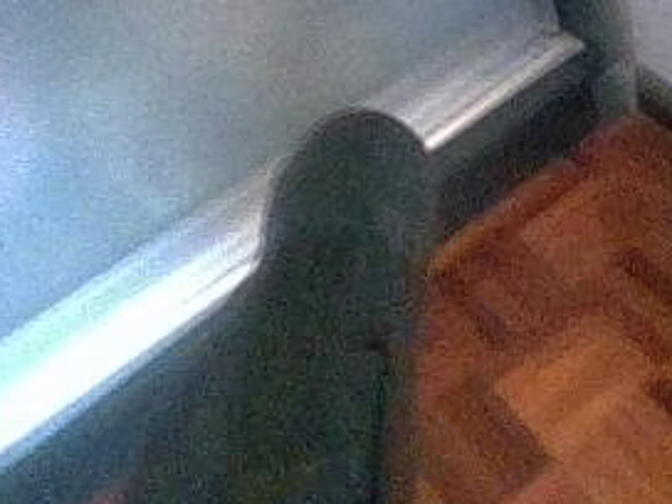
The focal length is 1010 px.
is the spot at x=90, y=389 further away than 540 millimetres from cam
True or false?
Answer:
True
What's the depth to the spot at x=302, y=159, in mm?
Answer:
100 millimetres
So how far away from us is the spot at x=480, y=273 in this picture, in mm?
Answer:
958 millimetres
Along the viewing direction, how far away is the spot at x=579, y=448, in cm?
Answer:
83.3 centimetres
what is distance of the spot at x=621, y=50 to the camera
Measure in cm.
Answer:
94.4 centimetres
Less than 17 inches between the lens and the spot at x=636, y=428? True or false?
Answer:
False
